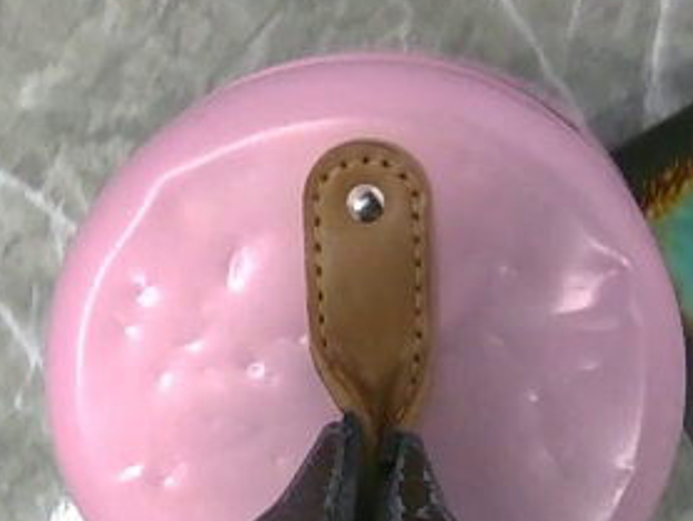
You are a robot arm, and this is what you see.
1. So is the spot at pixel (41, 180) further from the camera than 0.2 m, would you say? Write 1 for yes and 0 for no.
1
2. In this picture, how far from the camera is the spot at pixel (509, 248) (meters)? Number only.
0.157
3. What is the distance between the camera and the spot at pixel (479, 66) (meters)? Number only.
0.331
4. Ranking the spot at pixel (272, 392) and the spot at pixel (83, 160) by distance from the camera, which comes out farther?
spot at pixel (83, 160)
